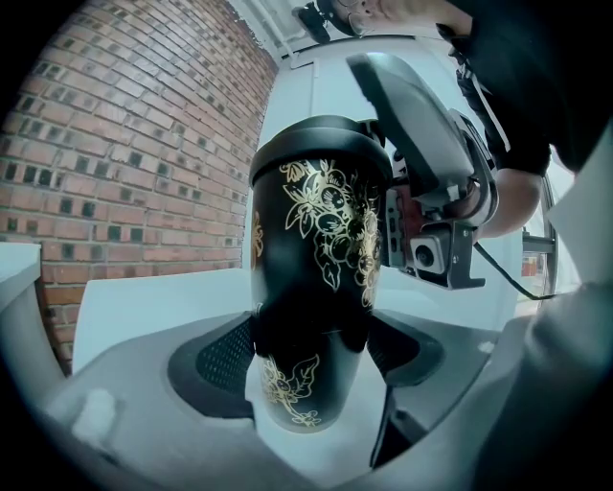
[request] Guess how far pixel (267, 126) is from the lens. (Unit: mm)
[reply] About 790 mm from the camera.
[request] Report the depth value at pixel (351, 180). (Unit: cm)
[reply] Maybe 7.6 cm.
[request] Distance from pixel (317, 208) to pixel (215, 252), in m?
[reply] I'd say 0.713 m.
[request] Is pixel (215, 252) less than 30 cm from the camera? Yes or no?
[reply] No
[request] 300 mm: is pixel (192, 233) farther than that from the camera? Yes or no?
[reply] Yes
